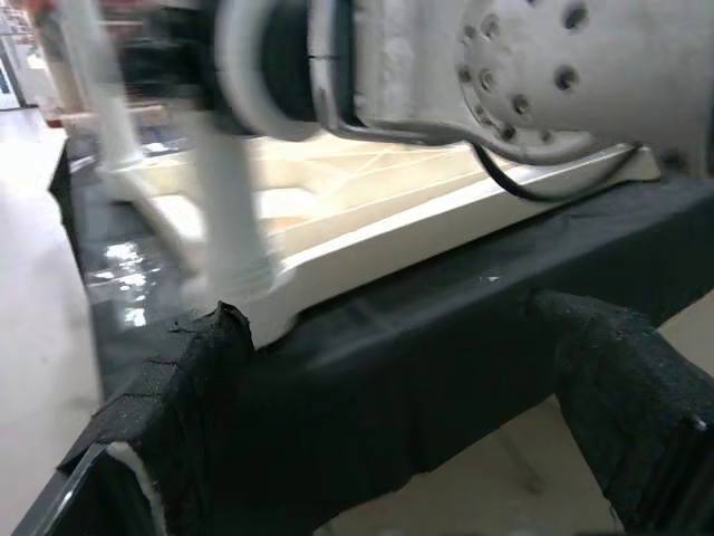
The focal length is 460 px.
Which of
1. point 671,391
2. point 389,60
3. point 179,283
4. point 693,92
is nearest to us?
point 671,391

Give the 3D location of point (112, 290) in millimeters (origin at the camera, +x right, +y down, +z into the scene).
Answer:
(-170, 17, 308)

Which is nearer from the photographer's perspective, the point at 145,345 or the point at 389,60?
the point at 389,60

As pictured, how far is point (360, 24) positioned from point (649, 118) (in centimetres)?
8.2

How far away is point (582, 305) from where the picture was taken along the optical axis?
0.09 meters

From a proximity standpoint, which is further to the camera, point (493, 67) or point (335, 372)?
point (335, 372)

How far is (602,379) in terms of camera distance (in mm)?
79

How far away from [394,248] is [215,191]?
0.419 ft

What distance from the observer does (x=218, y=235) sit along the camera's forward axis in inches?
8.01

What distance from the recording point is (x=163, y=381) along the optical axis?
0.229ft

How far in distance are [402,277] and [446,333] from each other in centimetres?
6.2

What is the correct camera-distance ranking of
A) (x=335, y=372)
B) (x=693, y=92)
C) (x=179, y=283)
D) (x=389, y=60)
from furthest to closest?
(x=179, y=283) → (x=335, y=372) → (x=389, y=60) → (x=693, y=92)

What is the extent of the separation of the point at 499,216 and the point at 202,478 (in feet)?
0.98

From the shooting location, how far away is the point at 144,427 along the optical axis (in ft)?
0.20

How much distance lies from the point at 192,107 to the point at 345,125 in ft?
0.21

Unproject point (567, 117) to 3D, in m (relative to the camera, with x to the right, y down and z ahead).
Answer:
(0.052, -0.037, 0.113)

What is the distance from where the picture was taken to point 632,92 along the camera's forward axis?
3.96 inches

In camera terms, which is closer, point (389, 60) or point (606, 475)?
point (606, 475)

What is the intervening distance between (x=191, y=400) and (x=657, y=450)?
7.2 centimetres

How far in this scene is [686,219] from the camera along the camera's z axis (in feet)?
1.22

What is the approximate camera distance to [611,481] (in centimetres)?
7.6

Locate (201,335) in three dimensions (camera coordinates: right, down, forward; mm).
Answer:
(-29, 13, 84)

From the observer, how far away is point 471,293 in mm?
280
